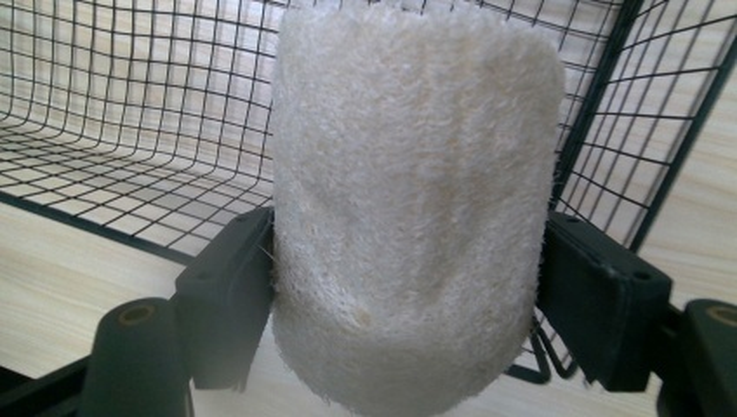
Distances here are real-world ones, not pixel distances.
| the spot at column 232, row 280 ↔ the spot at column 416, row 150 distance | 1.6 inches |
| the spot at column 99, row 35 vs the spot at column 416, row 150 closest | the spot at column 416, row 150 |
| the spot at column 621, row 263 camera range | 2.8 inches |
